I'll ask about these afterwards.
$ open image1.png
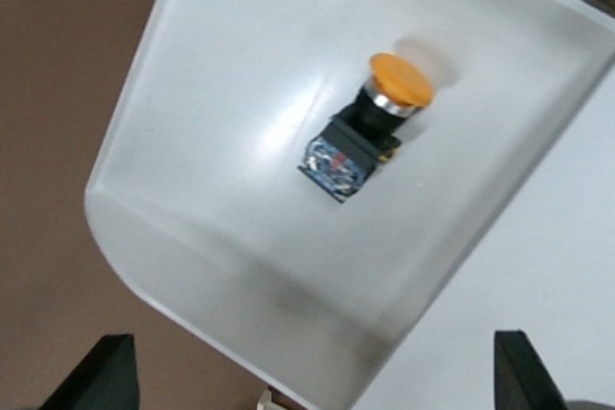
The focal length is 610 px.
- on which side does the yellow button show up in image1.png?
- right
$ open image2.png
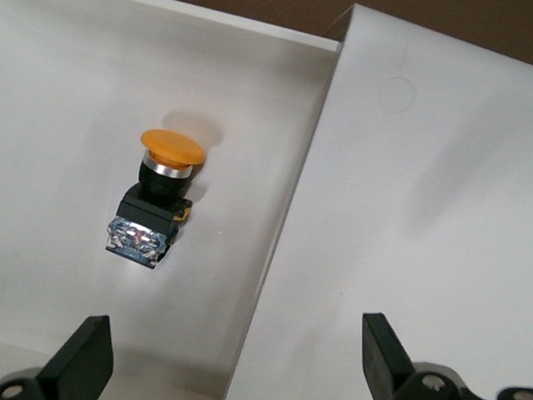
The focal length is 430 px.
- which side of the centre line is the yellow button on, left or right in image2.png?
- left
